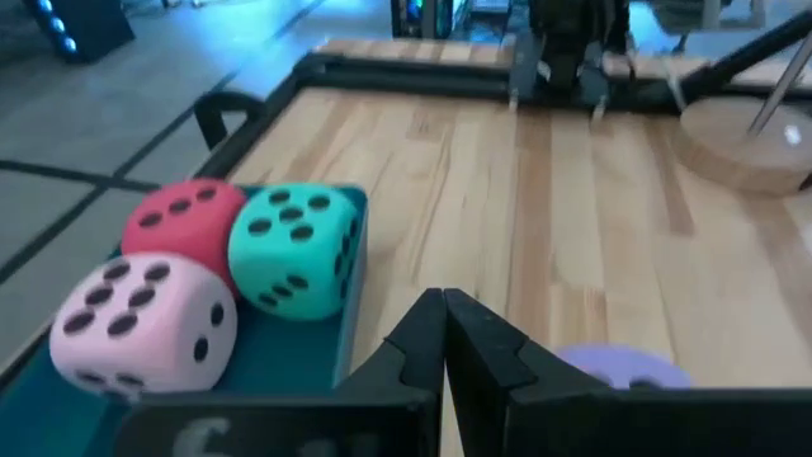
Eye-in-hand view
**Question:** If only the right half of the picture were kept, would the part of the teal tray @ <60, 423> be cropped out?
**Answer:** yes

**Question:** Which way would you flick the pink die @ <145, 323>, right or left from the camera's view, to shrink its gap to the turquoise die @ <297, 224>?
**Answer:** right

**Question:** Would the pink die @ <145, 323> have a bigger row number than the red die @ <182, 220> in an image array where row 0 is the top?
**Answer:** yes

